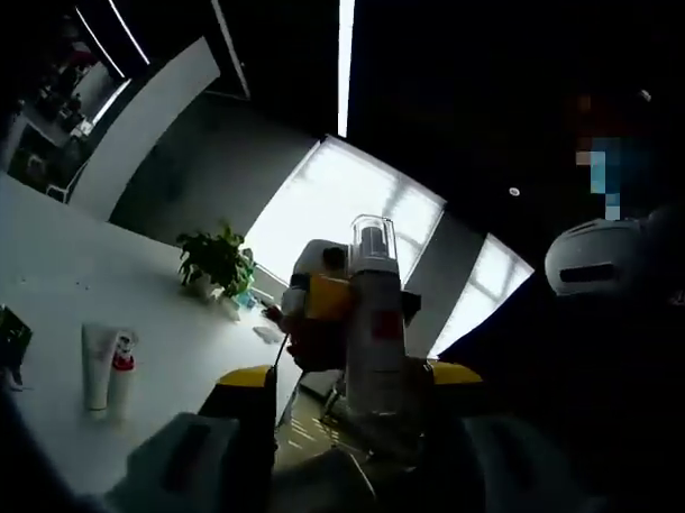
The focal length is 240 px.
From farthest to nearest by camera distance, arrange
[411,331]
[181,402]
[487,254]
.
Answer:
[487,254] > [411,331] > [181,402]

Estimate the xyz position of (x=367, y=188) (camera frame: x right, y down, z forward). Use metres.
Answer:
(0.292, -0.801, 2.684)

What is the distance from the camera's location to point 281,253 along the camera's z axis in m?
2.534

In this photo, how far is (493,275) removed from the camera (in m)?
2.494

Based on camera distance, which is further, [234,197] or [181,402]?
[234,197]

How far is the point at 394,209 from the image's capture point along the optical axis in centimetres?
265.1

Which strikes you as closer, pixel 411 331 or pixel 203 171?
pixel 411 331

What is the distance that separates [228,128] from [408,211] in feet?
8.858

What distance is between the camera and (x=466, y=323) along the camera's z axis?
2.380 metres

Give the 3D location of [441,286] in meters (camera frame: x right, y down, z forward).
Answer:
(1.103, 0.338, 2.460)

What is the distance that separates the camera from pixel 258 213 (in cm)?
252.9

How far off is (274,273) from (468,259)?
223.4 cm

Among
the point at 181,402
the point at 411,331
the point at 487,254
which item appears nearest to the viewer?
the point at 181,402

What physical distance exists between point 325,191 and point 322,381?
2.117m

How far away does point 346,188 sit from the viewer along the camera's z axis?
8.785 feet

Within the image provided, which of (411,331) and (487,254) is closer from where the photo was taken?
(411,331)

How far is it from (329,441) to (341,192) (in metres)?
2.541

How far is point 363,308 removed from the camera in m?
0.128

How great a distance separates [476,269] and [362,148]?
202.1 cm

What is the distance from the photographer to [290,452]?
1149 millimetres

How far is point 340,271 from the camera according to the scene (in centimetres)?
25.3

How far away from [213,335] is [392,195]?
242.9cm

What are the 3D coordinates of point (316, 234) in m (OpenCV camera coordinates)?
(-0.290, -0.246, 2.581)
